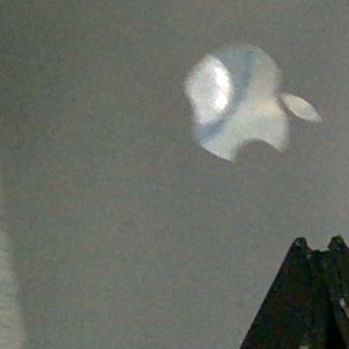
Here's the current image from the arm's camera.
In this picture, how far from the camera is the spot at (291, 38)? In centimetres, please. Roughly 17.4 centimetres.
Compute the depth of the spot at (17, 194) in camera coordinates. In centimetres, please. I'd estimate 24.6 centimetres.
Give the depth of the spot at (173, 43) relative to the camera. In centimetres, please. Approximately 19.9 centimetres.
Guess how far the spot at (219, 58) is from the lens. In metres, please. That's 0.190 metres.
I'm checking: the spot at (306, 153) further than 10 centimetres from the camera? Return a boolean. True
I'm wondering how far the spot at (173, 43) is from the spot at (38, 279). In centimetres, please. That's roughly 9.9 centimetres.
